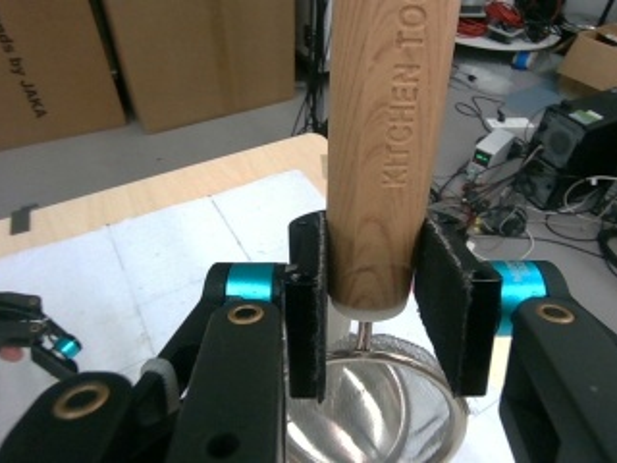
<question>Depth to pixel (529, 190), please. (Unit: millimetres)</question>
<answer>Approximately 1554 millimetres</answer>
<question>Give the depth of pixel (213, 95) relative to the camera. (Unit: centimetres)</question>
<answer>Approximately 193.8 centimetres</answer>
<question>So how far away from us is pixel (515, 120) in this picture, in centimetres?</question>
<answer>Approximately 199.2 centimetres</answer>
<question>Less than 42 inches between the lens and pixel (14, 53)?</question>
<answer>No</answer>
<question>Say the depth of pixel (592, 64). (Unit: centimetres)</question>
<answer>Approximately 209.6 centimetres</answer>
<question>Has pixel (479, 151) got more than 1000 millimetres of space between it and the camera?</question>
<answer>Yes</answer>
